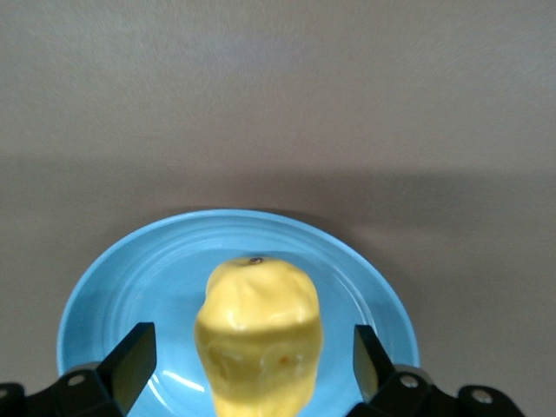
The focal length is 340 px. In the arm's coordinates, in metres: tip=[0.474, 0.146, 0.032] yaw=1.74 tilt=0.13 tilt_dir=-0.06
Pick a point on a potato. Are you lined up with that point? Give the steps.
Potato: pixel (258, 334)
Going straight down, the gripper lands at: (258, 332)
Error right in the picture ≈ 0.003 m
Error up in the picture ≈ 0.010 m
Picture right, in the arm's axes = (cos(yaw), sin(yaw)) = (cos(1.74), sin(1.74)) = (-0.168, 0.986)
Picture up, in the arm's axes = (-sin(yaw), cos(yaw)) = (-0.986, -0.168)
Move = error right × picture right + error up × picture up = 0.003 × (-0.168, 0.986) + 0.010 × (-0.986, -0.168) = (-0.010, 0.001) m
Goal = tip + move = (0.474, 0.146) + (-0.010, 0.001) = (0.464, 0.147) m
Distance to move = √((-0.010)² + 0.001²) = 0.010 m
Lined up (within 0.02 m)? 0.010 < 0.02, so yes
